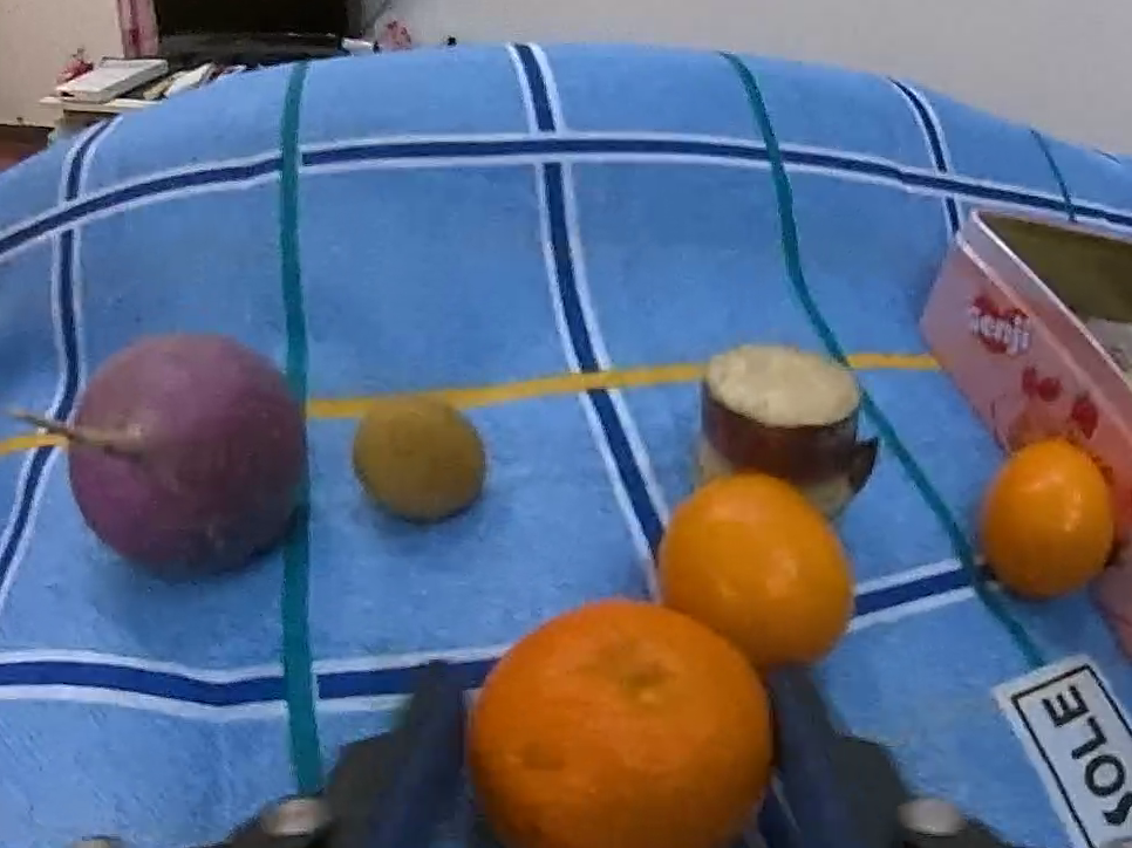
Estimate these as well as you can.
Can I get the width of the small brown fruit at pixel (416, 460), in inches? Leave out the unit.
1.1

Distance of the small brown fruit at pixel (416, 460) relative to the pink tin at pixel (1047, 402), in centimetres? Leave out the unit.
16.7

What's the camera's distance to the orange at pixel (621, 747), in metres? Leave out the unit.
0.092

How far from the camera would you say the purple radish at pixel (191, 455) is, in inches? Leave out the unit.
4.4

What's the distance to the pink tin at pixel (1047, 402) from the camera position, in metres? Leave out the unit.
0.175

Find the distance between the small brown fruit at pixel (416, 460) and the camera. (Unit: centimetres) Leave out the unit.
14.5

